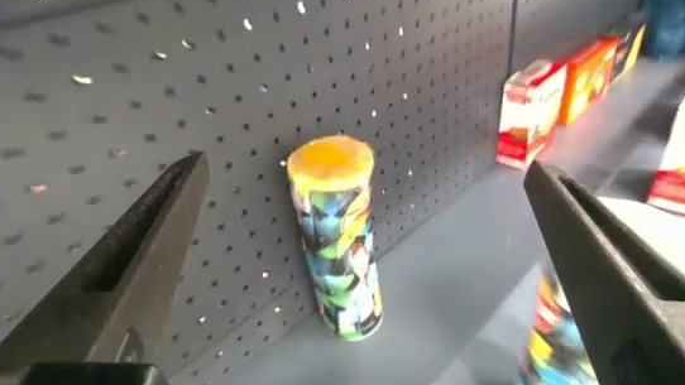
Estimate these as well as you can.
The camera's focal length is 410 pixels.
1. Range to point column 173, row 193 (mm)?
Close to 104mm.
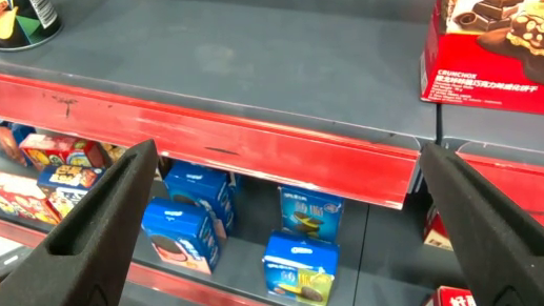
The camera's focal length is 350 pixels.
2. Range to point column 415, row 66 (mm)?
Close to 255mm.
